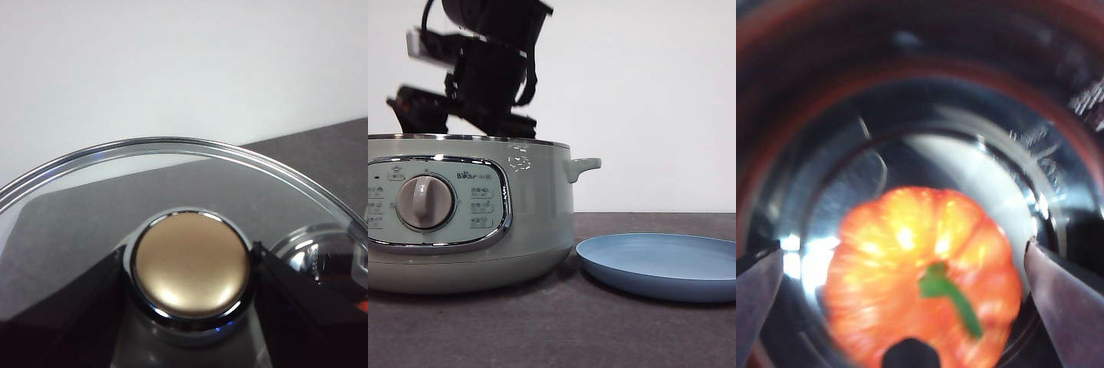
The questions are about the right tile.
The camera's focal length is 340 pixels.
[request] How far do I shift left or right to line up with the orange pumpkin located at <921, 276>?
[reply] Right: 0.5 cm
